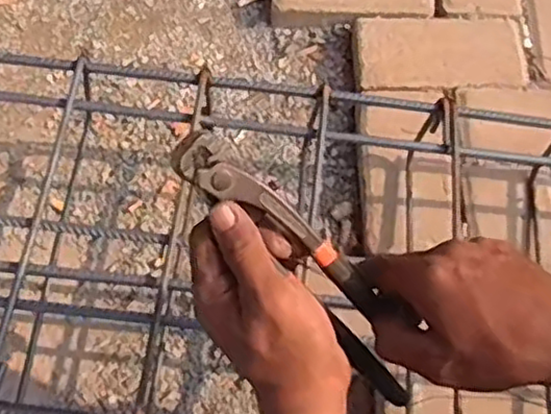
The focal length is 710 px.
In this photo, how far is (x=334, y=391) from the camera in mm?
380

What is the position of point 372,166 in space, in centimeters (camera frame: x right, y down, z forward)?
(11.3, -4.8, 82.9)

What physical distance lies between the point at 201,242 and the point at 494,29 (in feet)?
2.126

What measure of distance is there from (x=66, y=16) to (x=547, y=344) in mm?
785

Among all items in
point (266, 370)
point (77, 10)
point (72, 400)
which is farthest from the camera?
point (77, 10)

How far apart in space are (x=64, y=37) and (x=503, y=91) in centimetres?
57.1

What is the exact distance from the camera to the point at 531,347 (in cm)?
36.6

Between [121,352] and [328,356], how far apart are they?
0.441m

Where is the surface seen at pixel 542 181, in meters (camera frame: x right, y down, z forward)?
(0.304, -0.029, 0.823)

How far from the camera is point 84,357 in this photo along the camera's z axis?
76.1 centimetres

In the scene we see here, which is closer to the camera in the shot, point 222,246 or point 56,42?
point 222,246

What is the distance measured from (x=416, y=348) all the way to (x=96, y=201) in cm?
53.3

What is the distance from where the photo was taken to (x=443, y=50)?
883mm

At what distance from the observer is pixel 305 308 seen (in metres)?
0.376

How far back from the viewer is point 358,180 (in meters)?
0.834

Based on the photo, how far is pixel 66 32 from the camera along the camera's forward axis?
928mm

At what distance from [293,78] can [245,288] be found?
0.574m

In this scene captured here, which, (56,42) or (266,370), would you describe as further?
(56,42)

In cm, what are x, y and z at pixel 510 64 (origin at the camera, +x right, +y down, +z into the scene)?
(29.0, -17.7, 88.0)

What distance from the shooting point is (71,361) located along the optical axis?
75.7 cm

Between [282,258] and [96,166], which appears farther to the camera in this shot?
[96,166]

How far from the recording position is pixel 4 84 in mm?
901

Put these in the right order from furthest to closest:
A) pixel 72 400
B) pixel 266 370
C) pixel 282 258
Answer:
pixel 72 400
pixel 282 258
pixel 266 370
